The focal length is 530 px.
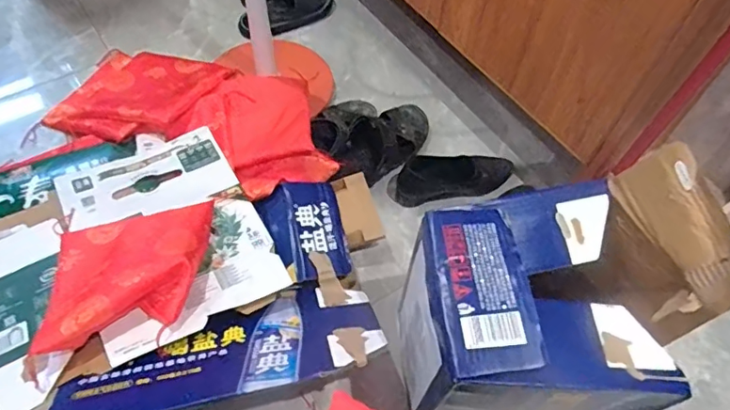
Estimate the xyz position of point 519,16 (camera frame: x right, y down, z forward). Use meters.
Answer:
(0.243, -0.296, 0.829)

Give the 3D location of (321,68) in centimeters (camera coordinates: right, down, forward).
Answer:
(-8.7, -27.3, 105.3)

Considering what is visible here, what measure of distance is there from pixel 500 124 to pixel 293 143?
0.43 m

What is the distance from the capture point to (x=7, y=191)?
0.86 metres

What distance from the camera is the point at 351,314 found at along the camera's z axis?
2.423ft

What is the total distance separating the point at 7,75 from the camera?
1084mm

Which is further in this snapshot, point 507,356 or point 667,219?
point 667,219

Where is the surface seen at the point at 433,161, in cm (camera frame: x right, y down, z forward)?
(12.7, -8.1, 98.1)

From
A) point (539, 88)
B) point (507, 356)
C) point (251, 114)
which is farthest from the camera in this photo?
point (251, 114)

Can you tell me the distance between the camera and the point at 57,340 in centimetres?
64.6

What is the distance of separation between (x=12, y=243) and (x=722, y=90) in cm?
117.6

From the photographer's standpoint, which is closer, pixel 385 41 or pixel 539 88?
pixel 539 88

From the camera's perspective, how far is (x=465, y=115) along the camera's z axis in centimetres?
110.0

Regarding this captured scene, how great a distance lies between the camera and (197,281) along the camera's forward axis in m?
0.75

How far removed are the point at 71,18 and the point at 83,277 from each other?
75.2 centimetres

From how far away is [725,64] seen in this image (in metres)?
0.89

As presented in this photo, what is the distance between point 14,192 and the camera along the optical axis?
2.815ft

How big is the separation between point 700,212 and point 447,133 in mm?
561

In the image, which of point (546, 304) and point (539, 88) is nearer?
point (546, 304)

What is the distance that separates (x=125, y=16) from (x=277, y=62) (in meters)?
0.41

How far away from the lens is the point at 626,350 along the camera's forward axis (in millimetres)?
536

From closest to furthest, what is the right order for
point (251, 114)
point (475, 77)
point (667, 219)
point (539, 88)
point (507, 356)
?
1. point (507, 356)
2. point (667, 219)
3. point (539, 88)
4. point (251, 114)
5. point (475, 77)

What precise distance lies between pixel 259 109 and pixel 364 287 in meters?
0.38
